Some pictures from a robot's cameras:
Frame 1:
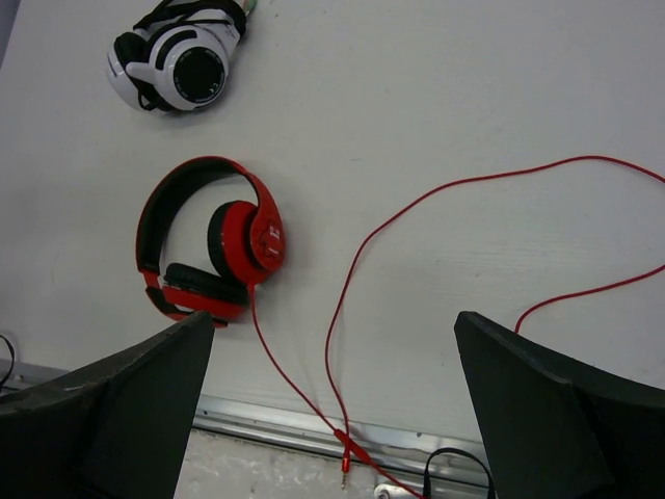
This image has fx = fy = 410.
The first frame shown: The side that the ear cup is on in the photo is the left.
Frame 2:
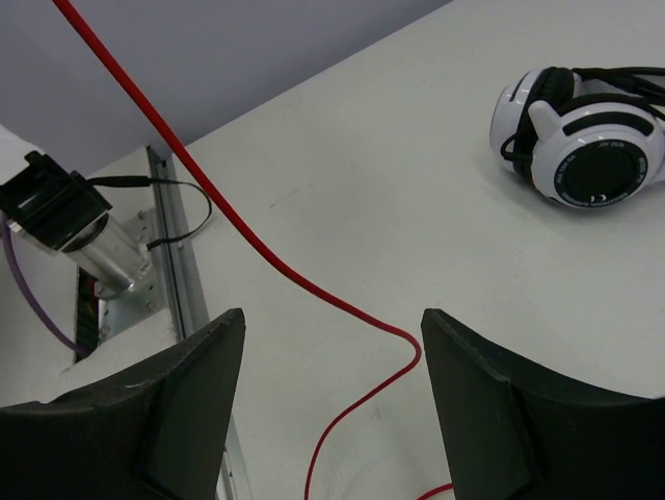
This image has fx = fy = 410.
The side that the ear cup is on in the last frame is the right.
